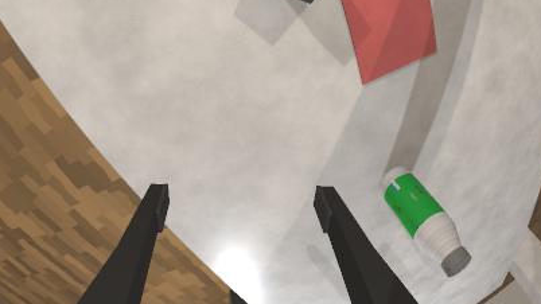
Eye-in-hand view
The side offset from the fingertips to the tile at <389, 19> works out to 13.4 cm to the right.
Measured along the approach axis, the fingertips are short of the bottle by 7.7 cm.
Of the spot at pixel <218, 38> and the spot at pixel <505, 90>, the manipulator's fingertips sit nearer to the spot at pixel <218, 38>.
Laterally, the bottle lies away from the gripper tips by 18.8 cm to the right.
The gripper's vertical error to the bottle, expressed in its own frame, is 9.2 cm down.
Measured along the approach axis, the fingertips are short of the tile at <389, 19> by 12.8 cm.
